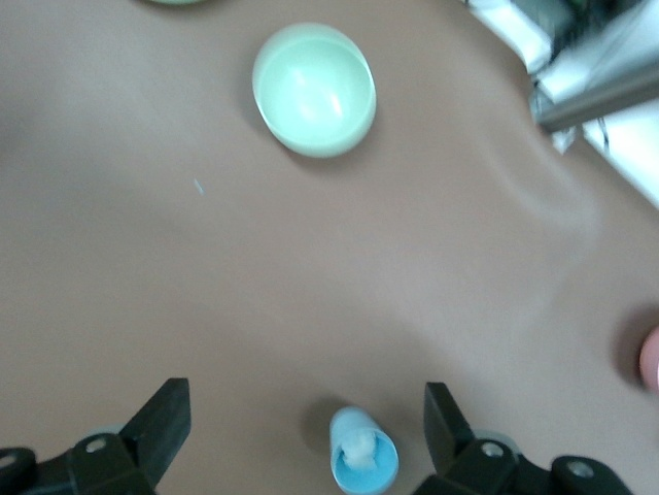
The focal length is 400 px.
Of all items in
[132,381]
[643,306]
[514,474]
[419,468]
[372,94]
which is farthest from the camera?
[643,306]

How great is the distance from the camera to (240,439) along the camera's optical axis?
506 millimetres

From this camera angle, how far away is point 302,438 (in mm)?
517

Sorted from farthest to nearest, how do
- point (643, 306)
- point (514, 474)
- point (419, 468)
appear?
point (643, 306), point (419, 468), point (514, 474)

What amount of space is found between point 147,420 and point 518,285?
529mm

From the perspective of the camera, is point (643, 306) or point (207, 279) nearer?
point (207, 279)

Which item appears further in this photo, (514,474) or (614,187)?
(614,187)

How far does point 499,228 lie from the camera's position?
0.539 m

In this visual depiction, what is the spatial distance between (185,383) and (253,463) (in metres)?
0.424

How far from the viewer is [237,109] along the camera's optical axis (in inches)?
19.11

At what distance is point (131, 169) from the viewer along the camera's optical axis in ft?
1.550

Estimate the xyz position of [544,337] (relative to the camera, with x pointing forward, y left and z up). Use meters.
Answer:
(0.557, -0.297, -0.120)

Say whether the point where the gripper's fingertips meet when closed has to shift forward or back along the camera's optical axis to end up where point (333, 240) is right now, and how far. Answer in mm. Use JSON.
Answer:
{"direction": "forward", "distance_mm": 344}

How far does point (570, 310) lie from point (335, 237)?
353 mm

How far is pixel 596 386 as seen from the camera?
1.880 feet

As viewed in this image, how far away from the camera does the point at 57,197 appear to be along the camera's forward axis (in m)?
0.463

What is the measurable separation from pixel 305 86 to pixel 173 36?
6.55 inches

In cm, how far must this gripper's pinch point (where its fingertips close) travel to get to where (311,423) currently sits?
38.9

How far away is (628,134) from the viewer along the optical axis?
540 millimetres

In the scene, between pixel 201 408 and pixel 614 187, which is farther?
pixel 614 187

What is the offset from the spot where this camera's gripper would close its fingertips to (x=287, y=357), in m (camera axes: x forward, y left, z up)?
(0.345, 0.047, -0.072)

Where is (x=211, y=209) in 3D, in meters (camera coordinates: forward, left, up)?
(0.487, 0.148, 0.051)

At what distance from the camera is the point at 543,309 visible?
55.4 cm

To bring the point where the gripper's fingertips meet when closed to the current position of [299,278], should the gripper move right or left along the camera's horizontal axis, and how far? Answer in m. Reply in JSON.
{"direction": "left", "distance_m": 0.032}

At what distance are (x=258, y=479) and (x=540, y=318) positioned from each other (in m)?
0.436

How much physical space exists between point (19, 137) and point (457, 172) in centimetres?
53.1

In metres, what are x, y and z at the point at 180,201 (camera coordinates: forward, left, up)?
(0.482, 0.184, 0.061)
